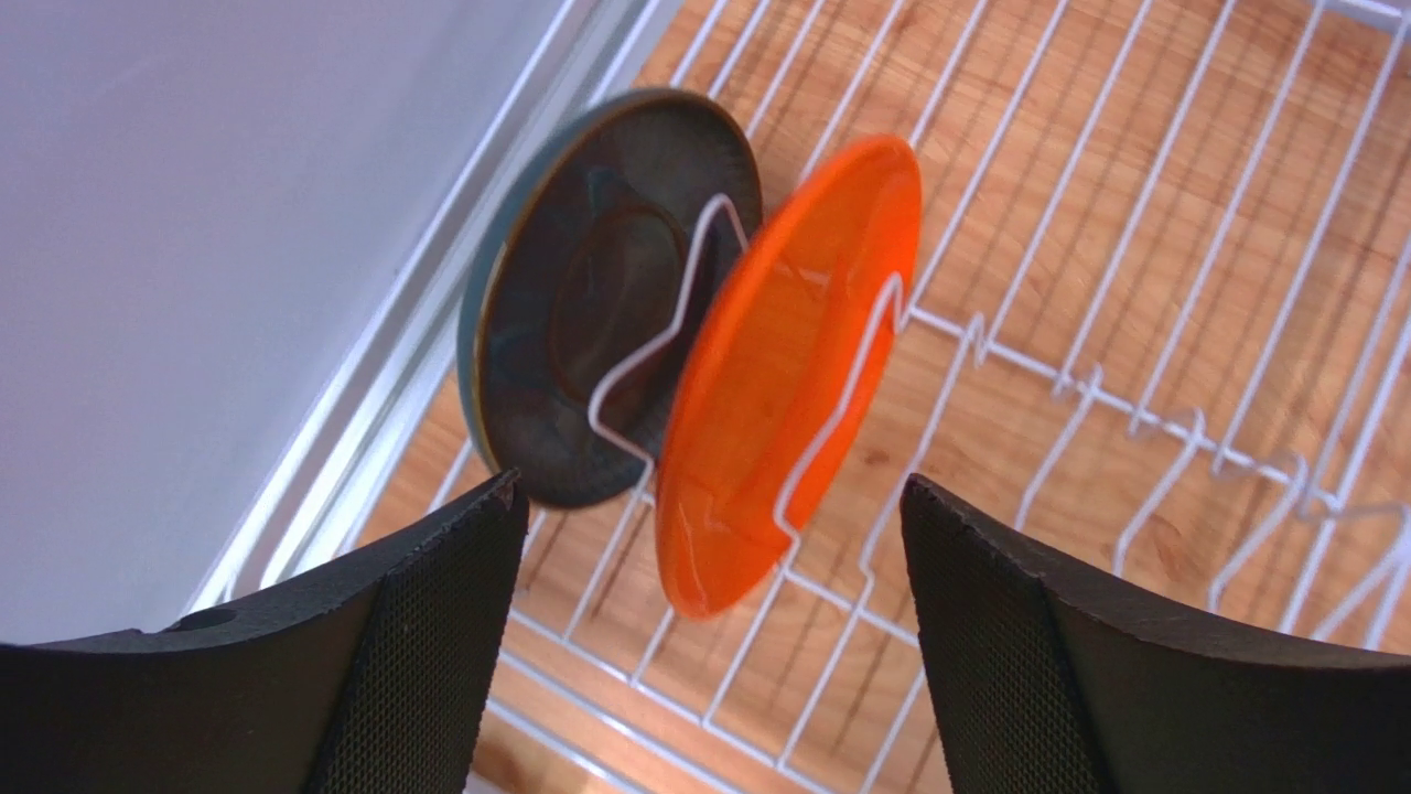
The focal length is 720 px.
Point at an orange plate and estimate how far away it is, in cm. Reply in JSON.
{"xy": [779, 382], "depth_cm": 21.2}
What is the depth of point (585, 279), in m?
0.208
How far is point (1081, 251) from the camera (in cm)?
29.5
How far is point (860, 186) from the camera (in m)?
0.184
